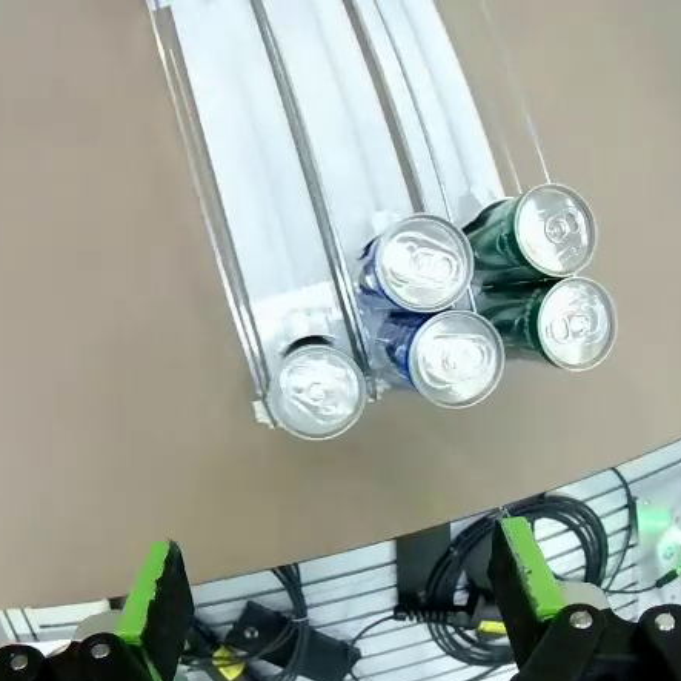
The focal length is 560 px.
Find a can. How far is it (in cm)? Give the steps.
Location: (446, 352)
Endpoints: (441, 314), (441, 405)
Span in the image = 405 - 314 = 91 px
True span ~ 4.7 cm
Distance = focal length * true span / span in the image = 560 * 4.7 / 91 = 28.9 cm
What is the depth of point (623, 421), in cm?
42.7
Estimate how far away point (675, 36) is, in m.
0.384
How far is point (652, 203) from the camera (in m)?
0.406
